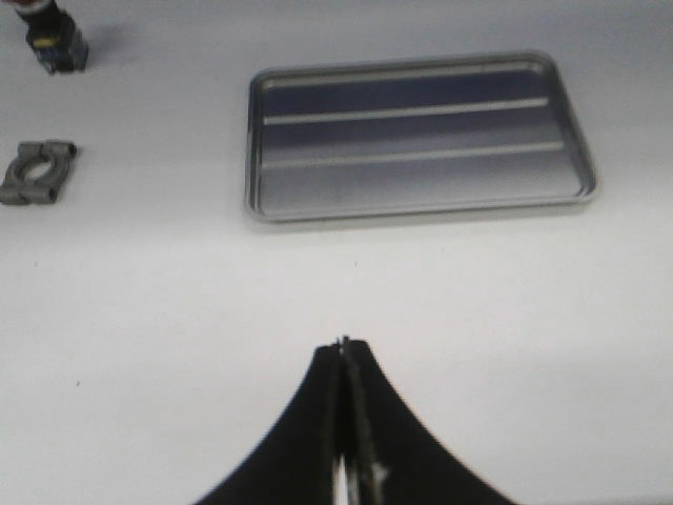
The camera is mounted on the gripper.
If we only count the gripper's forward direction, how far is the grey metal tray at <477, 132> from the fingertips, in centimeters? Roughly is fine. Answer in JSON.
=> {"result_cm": 29}
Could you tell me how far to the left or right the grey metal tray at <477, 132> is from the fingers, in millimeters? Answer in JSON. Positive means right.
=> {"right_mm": 100}
